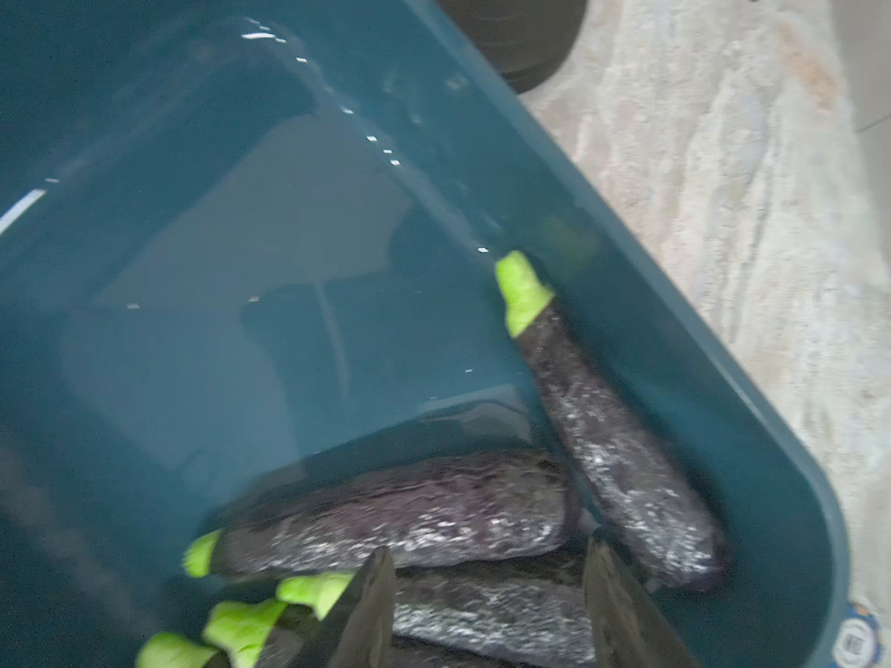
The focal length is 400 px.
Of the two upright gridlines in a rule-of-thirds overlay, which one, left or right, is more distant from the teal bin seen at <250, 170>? Right.
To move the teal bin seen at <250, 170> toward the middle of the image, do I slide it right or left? Right.
